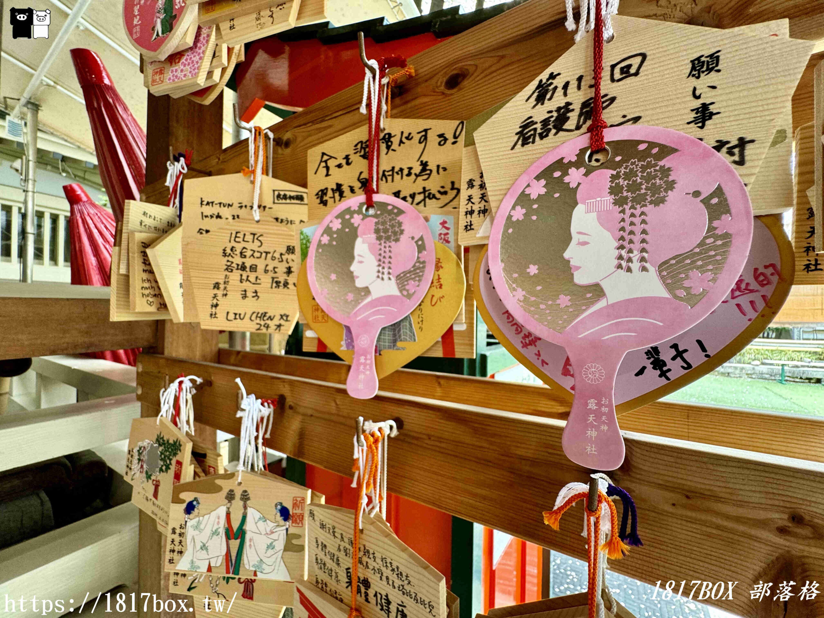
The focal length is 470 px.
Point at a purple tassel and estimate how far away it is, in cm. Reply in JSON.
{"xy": [625, 517], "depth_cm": 20.6}
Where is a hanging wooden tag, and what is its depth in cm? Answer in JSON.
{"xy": [617, 259], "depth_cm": 19.3}
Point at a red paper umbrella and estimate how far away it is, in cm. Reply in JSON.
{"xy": [92, 252], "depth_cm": 110.1}
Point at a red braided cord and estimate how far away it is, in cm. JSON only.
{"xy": [374, 143], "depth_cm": 29.0}
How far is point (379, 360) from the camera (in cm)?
28.6
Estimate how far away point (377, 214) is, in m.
0.284
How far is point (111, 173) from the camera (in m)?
0.771
